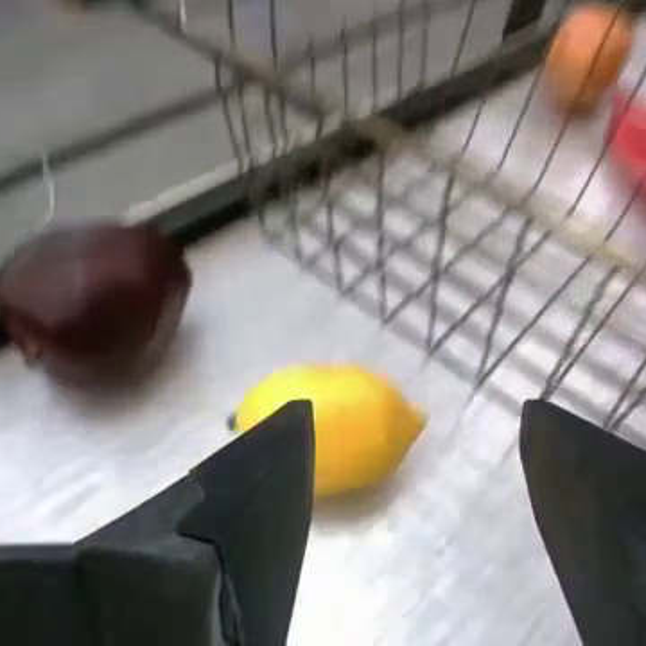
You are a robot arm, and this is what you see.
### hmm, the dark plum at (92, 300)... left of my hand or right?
Left, I think.

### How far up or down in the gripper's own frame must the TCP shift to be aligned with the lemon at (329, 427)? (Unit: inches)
Move 2.1 in down.

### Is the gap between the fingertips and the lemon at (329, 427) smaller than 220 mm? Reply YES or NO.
YES

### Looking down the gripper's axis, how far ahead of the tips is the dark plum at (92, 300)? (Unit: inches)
Still 4.7 in.

